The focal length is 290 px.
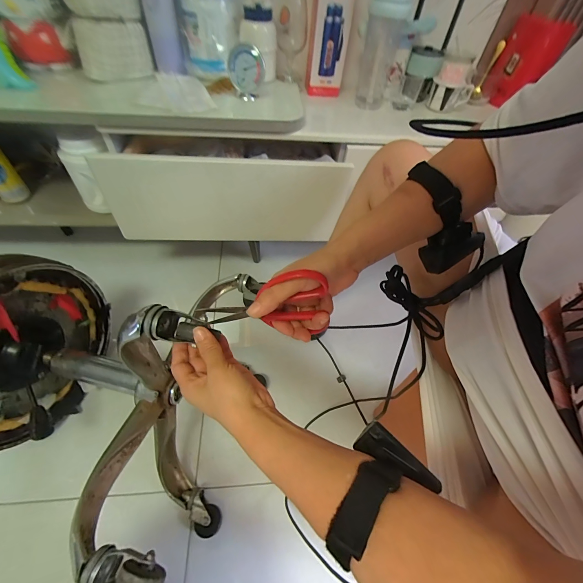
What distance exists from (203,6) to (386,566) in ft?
2.87

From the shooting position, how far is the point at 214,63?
0.68 metres

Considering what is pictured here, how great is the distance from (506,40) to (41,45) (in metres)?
1.13

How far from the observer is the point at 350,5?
65.8 cm

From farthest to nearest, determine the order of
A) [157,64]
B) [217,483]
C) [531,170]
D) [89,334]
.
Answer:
[157,64]
[89,334]
[217,483]
[531,170]

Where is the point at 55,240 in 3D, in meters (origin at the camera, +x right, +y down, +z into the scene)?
(-0.755, -0.164, 0.917)

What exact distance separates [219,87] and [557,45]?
86.5cm

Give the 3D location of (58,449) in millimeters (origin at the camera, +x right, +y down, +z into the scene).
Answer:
(-465, 314, 572)

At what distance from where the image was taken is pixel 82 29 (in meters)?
0.58

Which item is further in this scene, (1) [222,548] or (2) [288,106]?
(2) [288,106]

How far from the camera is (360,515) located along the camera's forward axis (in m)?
0.18

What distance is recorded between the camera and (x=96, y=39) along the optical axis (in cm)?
59.6

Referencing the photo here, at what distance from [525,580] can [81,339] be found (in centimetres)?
73.2

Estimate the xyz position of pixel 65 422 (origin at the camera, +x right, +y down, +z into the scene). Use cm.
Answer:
(-46.9, 27.2, 59.6)

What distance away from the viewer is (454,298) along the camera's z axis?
33.7cm

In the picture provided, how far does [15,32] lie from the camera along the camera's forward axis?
578mm

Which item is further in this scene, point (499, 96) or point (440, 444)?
point (499, 96)

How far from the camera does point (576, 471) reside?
18.9 cm

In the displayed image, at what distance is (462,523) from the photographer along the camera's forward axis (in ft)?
0.56

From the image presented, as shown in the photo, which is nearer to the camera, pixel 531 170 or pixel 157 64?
pixel 531 170

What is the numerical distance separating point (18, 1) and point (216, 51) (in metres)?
0.36

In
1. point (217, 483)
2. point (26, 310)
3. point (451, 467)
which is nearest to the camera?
point (451, 467)

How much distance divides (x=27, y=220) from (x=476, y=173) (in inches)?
37.93
